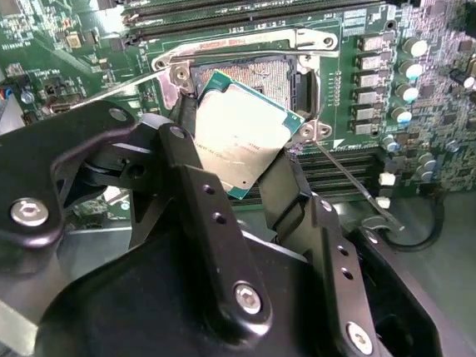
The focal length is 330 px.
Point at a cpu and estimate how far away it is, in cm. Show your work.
Pixel: (239, 140)
Endpoints: (205, 85), (272, 162)
Size in the image = √((272 − 205)² + (162 − 85)²) = 102 px
Physical size ≈ 4.8 cm
Depth = focal length × physical size / size in the image = 330 × 4.8 / 102 = 15.5 cm
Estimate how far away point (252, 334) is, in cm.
5.7
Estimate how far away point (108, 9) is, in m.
0.160
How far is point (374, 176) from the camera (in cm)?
21.5
